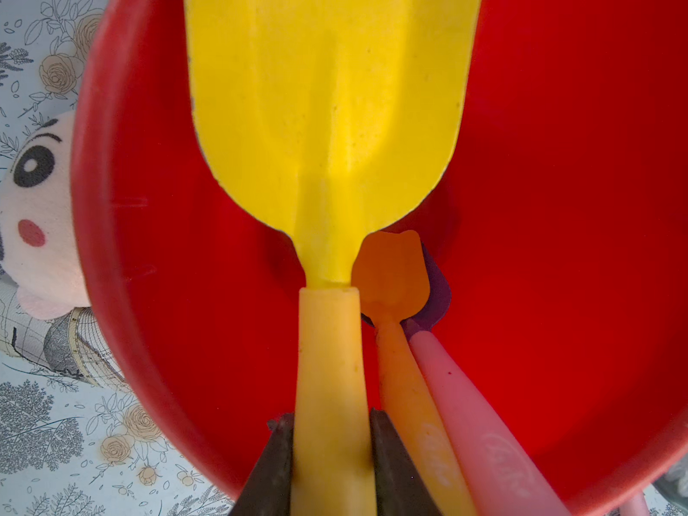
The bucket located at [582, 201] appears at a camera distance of 14.4 cm.
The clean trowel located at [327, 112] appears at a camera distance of 9.2 cm.
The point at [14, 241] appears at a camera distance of 14.1 cm.
